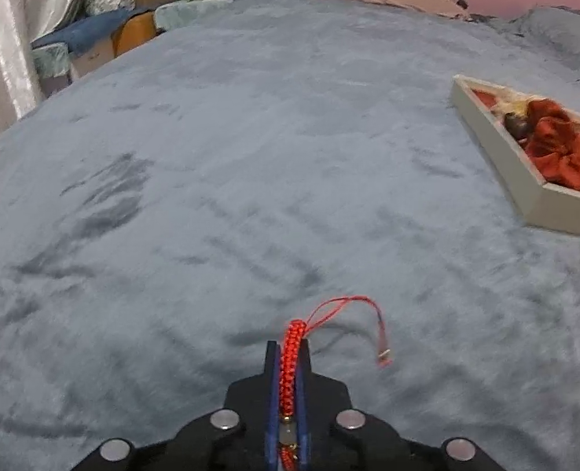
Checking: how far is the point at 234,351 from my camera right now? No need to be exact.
Roughly 14 cm.

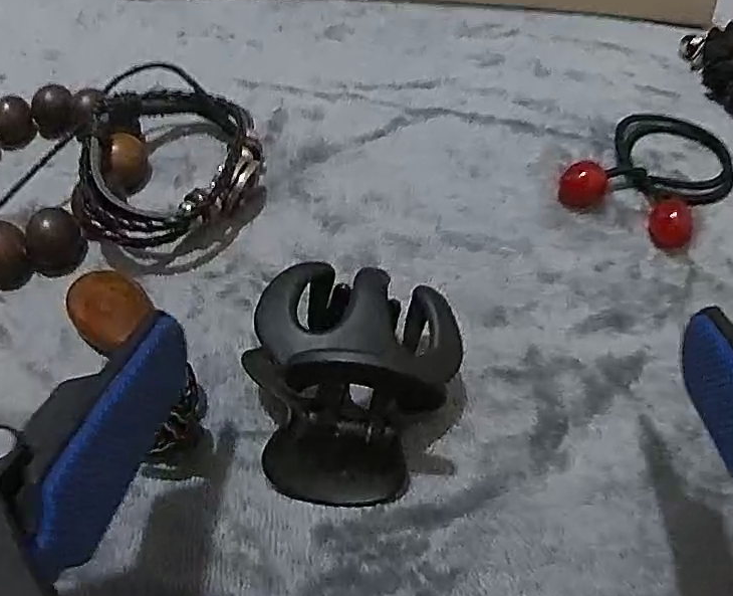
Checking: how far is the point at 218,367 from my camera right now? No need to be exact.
Roughly 16 cm.

